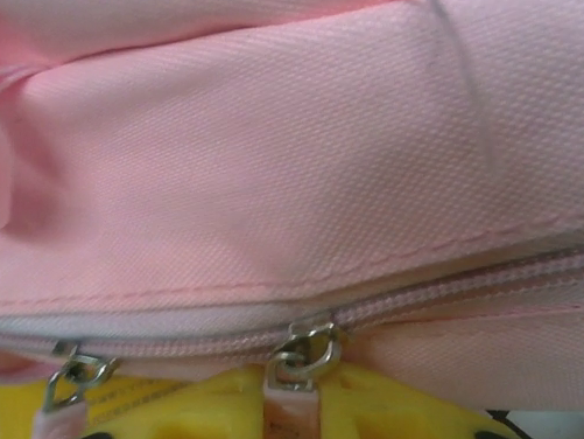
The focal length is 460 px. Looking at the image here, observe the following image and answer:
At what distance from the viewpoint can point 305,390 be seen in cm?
7.4

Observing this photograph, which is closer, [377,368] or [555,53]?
[555,53]

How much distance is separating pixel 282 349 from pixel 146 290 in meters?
0.03

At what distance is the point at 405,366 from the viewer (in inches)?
3.47

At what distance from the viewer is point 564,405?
0.289ft

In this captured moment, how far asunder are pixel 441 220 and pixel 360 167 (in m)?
0.01

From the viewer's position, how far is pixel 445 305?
7.9 cm

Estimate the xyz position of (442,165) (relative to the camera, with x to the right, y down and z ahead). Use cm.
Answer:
(2.3, -0.8, 7.0)

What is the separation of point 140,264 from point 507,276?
6.2cm

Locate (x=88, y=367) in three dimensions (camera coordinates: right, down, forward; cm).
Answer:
(-4.1, 2.9, 9.0)

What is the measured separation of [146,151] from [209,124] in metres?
0.01

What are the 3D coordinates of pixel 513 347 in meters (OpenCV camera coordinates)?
(0.040, 0.023, 0.083)

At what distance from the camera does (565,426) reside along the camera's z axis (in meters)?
0.20

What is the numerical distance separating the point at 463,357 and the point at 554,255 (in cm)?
2.6

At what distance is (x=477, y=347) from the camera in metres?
0.08

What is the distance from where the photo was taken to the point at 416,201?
0.237 ft

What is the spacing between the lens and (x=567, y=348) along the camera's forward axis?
0.08 metres

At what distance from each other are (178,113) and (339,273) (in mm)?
41

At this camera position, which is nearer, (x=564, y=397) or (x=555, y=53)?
(x=555, y=53)

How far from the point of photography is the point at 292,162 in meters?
0.08
